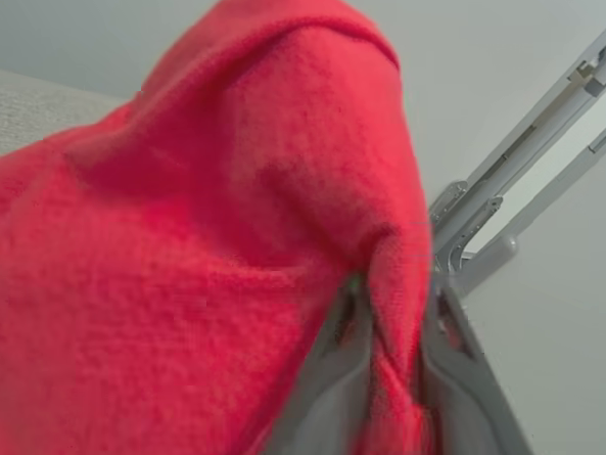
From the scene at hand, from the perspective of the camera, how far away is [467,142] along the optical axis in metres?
0.818

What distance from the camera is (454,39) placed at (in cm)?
67.7

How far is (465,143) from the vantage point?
0.820 meters

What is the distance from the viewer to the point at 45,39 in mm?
575

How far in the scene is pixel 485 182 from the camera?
33.69 inches

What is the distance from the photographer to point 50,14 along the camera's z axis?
0.559m

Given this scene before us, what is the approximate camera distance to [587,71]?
0.723m

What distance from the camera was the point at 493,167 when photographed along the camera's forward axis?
843 millimetres
